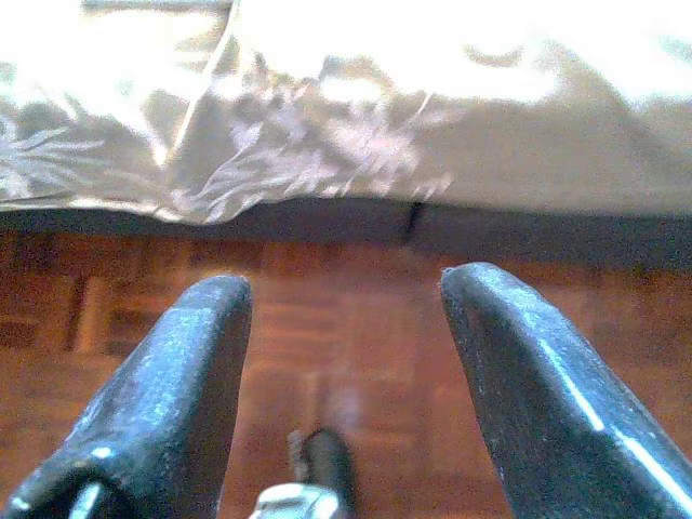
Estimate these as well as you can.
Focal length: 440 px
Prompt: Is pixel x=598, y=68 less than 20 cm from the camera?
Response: No.

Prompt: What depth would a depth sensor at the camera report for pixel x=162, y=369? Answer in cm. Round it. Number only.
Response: 6

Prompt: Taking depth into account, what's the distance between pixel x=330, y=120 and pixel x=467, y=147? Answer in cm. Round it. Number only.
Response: 11

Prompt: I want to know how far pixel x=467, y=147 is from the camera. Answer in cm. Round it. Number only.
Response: 35

